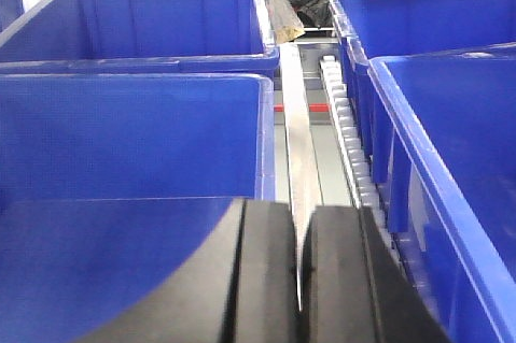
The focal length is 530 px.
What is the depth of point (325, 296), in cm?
8.6
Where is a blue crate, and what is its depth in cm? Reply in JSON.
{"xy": [124, 23], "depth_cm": 103.6}
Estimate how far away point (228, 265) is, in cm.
9.3
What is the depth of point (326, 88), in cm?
100.5
